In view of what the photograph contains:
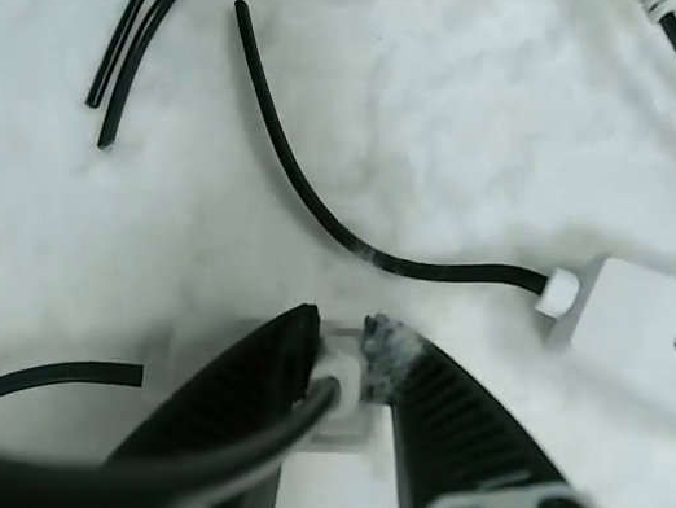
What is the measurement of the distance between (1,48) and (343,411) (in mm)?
145

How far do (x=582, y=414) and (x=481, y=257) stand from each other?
4.5 centimetres

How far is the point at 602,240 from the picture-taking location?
14.8 cm

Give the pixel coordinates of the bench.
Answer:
(487, 139)

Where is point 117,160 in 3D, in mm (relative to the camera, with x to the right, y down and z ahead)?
(-60, -26, 164)

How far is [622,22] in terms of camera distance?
0.162 meters

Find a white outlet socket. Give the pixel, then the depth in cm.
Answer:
(674, 353), 12.3 cm

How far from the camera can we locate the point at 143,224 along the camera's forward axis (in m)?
0.159

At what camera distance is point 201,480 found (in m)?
0.083

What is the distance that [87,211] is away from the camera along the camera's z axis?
0.161 m

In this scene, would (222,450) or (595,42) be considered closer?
(222,450)

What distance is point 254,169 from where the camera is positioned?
0.526 ft

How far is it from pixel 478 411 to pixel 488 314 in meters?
0.050

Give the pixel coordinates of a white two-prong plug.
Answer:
(338, 373)

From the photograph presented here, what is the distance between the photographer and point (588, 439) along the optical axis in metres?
0.138

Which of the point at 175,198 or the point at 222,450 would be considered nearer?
the point at 222,450

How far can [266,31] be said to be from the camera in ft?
0.556

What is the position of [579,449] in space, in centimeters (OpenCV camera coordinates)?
(5.8, 4.7, 13.8)

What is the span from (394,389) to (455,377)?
1.3 centimetres

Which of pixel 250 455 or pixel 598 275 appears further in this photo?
pixel 598 275
